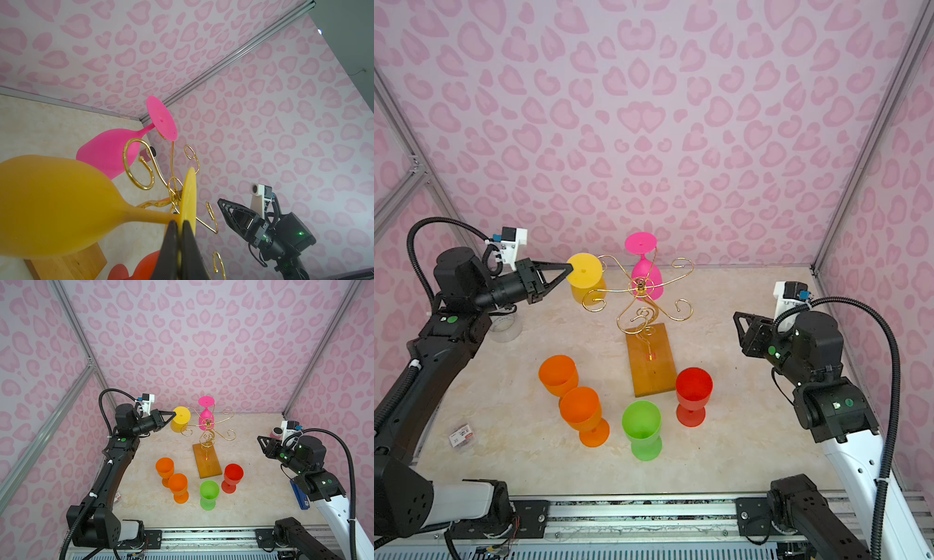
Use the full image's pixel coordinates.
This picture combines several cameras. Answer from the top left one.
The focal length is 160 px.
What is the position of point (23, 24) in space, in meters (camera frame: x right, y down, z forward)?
(-0.332, -0.220, 0.298)

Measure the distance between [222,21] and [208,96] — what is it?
0.332 meters

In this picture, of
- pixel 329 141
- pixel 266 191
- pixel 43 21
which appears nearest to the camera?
pixel 43 21

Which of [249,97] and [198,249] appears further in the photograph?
[249,97]

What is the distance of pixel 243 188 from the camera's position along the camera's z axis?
810 millimetres

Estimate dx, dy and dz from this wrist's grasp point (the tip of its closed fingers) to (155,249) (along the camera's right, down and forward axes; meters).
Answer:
(-0.114, 0.332, 0.489)

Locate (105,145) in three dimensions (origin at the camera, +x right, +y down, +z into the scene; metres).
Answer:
(-0.137, 0.009, 0.257)

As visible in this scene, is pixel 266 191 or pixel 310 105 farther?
pixel 310 105

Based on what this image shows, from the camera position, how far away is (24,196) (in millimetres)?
84

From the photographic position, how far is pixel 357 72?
6.611 feet

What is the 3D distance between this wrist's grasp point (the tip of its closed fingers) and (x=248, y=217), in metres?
0.376

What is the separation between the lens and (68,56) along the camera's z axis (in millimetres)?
400

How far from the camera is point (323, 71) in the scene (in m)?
0.714

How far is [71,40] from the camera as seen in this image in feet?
1.212

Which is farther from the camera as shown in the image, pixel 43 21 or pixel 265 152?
pixel 265 152

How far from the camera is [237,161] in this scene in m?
0.818

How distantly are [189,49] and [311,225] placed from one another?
2.875ft

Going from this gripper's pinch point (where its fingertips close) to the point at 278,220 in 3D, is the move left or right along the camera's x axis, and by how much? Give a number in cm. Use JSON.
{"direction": "right", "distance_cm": 25.5}

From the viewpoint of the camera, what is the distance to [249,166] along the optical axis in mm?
803

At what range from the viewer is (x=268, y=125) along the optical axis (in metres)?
0.778

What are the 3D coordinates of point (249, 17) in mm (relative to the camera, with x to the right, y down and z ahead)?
(246, -451, 635)

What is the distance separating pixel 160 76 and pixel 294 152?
687 mm

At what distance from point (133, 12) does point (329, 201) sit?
0.977 metres

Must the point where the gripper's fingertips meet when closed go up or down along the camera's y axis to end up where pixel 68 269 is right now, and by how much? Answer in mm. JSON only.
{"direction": "down", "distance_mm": 204}

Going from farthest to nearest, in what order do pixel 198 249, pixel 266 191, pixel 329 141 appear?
pixel 329 141, pixel 266 191, pixel 198 249

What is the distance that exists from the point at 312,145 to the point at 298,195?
0.706 ft

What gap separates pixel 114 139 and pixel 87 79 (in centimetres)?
36.5
